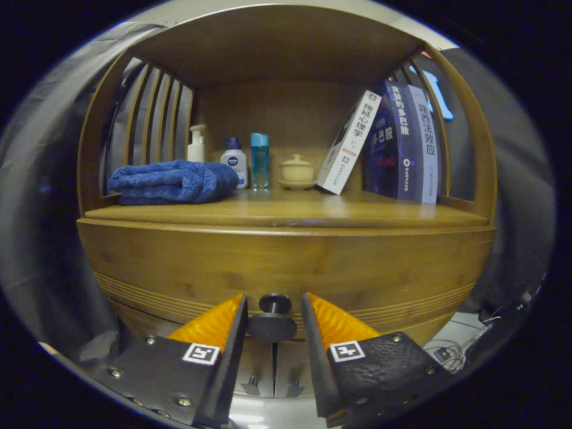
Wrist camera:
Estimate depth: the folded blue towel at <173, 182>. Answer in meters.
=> 0.20 m
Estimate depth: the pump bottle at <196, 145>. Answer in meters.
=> 0.40 m
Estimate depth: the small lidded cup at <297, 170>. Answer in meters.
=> 0.38 m
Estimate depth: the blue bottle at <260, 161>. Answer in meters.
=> 0.41 m
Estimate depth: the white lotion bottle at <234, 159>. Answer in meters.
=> 0.42 m
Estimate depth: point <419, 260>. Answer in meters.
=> 0.14 m
